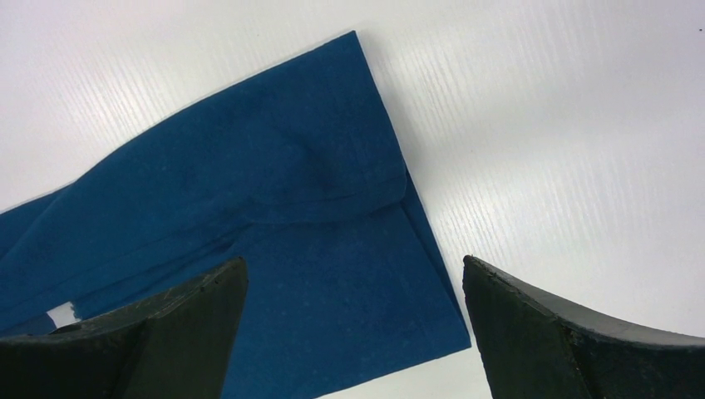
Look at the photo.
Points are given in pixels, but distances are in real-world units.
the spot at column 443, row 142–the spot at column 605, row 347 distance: 7 inches
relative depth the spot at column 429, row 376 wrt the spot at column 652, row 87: 2 inches
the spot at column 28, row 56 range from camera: 9 inches
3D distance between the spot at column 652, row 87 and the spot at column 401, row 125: 6 inches
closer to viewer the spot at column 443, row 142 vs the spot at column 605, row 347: the spot at column 605, row 347
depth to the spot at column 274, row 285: 10 inches
